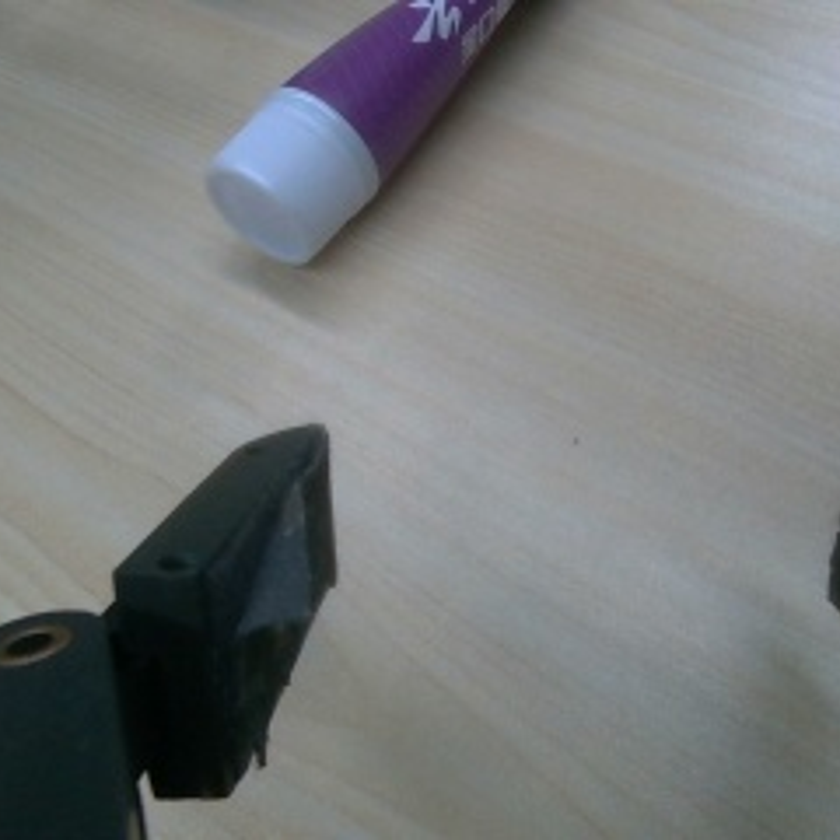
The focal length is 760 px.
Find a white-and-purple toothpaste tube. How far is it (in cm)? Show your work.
Pixel: (330, 134)
Endpoints: (317, 65), (411, 148)
Size in the image = √((411 − 317)² + (148 − 65)²) = 125 px
Real size ≈ 2.5 cm
Distance = focal length × real size ÷ size in the image = 760 × 2.5 ÷ 125 = 15.2 cm
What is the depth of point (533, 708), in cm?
12.1
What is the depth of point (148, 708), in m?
0.066
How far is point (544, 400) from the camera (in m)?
0.149
